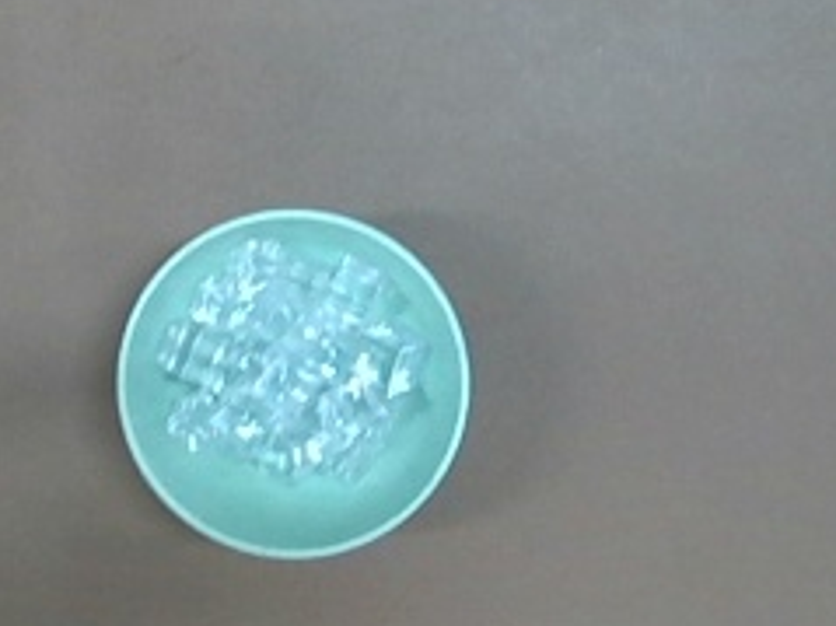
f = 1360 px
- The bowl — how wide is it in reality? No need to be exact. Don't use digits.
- one hundred thirty-eight millimetres
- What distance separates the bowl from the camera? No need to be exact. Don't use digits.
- five hundred fifty-two millimetres
